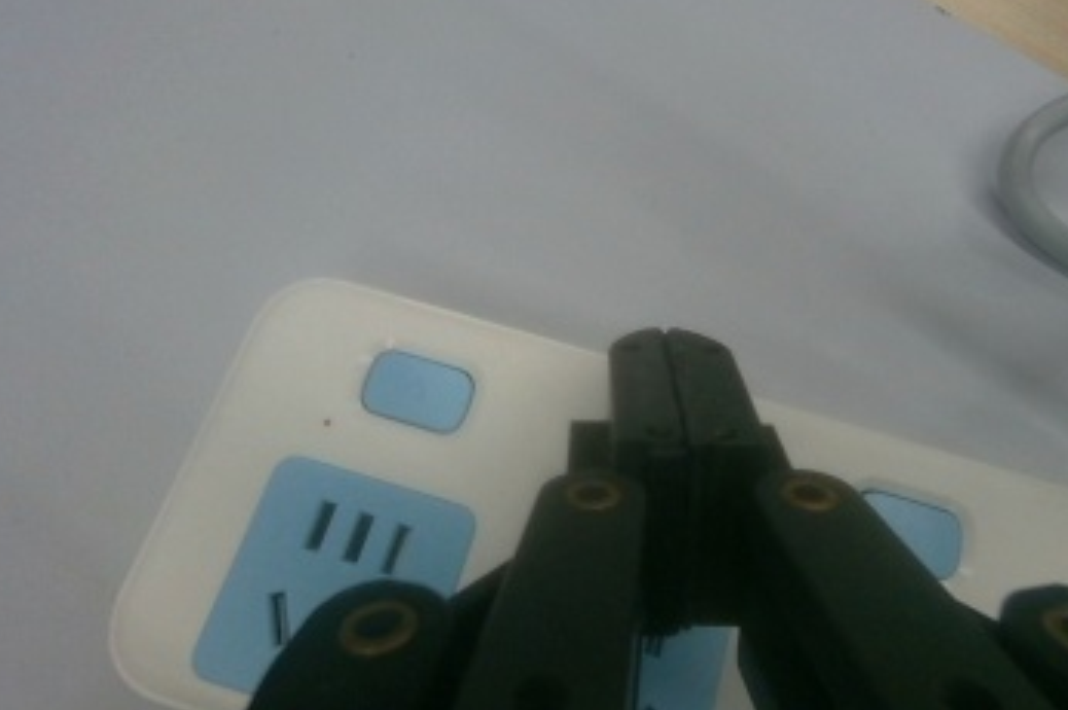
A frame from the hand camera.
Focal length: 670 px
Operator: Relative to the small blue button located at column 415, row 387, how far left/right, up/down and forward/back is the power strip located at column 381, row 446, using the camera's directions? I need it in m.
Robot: left 0.005m, down 0.009m and back 0.003m
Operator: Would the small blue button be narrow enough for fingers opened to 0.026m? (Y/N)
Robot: Y
